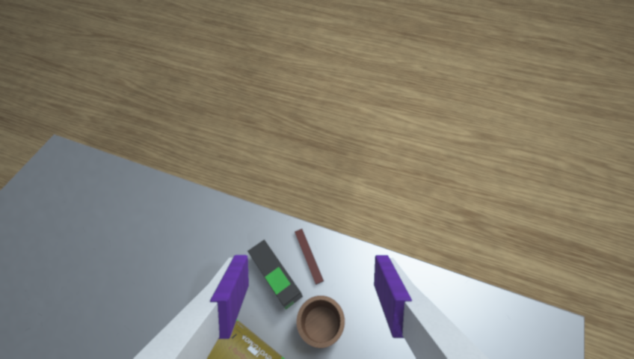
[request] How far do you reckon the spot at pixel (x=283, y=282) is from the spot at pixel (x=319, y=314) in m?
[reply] 0.053 metres
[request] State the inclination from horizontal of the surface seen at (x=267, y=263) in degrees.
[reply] 0°
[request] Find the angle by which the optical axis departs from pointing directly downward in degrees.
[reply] 30°
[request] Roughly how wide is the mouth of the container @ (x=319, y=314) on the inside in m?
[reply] 0.041 metres
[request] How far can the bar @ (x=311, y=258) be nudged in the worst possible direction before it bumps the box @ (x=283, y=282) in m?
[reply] 0.019 metres
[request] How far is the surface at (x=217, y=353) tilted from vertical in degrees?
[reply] 84°
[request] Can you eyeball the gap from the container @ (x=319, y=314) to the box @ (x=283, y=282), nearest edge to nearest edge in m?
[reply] 0.012 metres
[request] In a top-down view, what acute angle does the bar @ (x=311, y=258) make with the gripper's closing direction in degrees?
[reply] 68°
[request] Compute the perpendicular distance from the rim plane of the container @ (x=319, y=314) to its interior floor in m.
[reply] 0.028 metres
